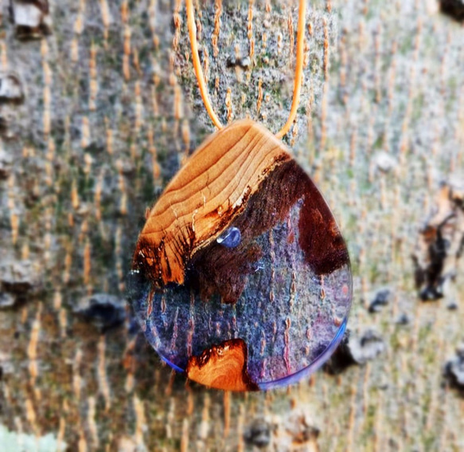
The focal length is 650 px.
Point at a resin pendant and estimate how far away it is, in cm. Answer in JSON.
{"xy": [241, 265], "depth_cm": 10.7}
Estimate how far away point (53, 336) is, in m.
0.106
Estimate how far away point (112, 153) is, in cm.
10.7
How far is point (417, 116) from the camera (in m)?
0.116
